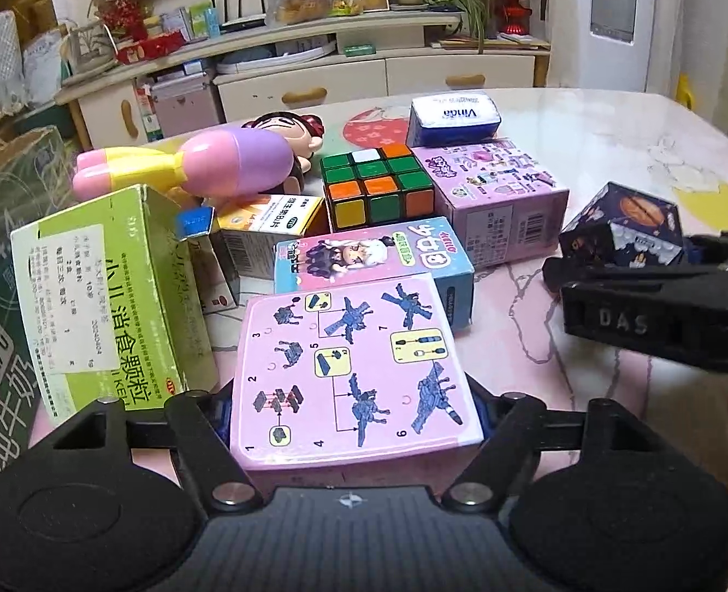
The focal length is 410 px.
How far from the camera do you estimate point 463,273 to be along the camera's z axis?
17.1 cm

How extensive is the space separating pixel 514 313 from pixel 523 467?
0.137 meters

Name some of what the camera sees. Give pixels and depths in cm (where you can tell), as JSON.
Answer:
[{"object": "blue tissue pack", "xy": [453, 119]}, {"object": "green medicine box", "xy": [98, 291], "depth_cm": 15.1}, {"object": "light blue cartoon box", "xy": [376, 258]}, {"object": "pink sticker box", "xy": [491, 187]}]

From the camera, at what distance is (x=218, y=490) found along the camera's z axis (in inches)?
2.49

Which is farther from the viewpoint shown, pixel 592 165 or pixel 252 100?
pixel 252 100

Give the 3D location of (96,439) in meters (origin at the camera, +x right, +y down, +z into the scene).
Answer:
(-0.063, 0.035, 0.079)

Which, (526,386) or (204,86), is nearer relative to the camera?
(526,386)

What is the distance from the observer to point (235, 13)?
116.2 centimetres

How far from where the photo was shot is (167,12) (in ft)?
3.667

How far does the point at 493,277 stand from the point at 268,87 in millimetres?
1111

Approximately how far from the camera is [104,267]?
15.1 cm

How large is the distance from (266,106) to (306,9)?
35.6cm

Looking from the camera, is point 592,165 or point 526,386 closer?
point 526,386

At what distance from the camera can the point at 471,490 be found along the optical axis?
64mm

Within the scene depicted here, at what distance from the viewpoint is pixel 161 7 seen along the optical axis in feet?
3.606

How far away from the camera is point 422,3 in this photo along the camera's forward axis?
3.636 ft

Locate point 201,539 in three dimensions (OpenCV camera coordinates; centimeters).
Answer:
(-2.4, 3.6, 5.0)
